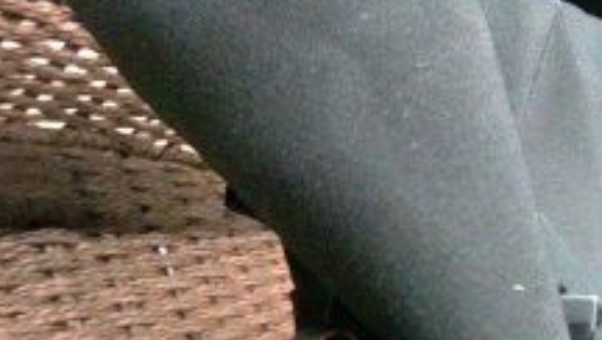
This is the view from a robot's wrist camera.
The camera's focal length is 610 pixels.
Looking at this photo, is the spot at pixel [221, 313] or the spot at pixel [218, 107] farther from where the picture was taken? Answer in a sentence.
Given the spot at pixel [221, 313] and the spot at pixel [218, 107], the farther one from the lens is the spot at pixel [221, 313].

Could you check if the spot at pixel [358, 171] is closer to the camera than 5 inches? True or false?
true

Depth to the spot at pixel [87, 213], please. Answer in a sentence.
By my estimate, the spot at pixel [87, 213] is 11.4 inches from the camera.

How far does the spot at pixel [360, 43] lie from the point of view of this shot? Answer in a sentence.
From the lens, the spot at pixel [360, 43] is about 2.7 inches away.

